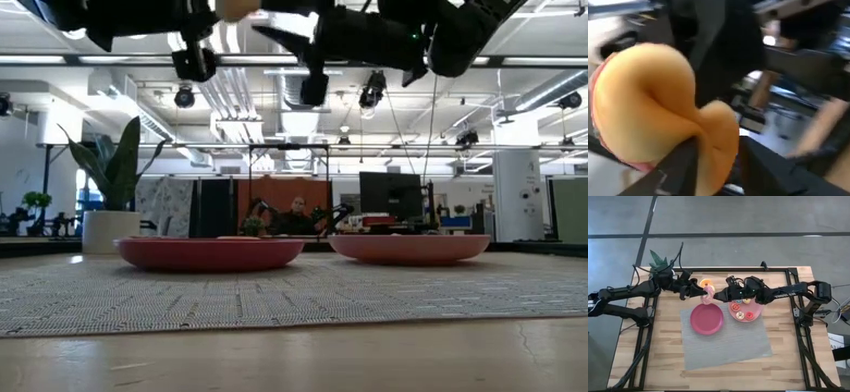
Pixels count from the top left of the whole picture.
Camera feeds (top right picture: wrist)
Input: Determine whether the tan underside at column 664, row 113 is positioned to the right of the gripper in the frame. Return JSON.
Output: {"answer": false}
